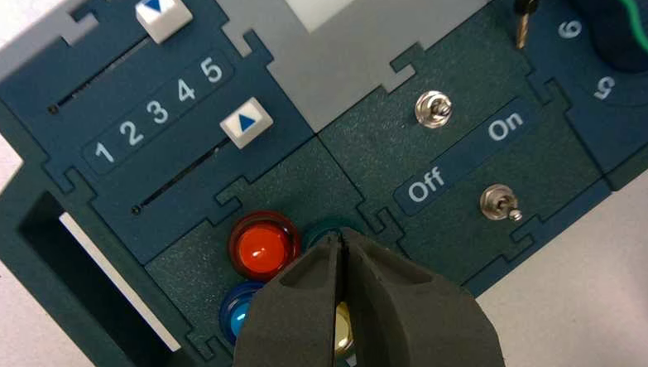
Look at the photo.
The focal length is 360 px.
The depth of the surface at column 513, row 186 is 7 inches.
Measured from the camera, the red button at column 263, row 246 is 6 inches away.
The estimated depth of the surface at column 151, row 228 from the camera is 6 inches.
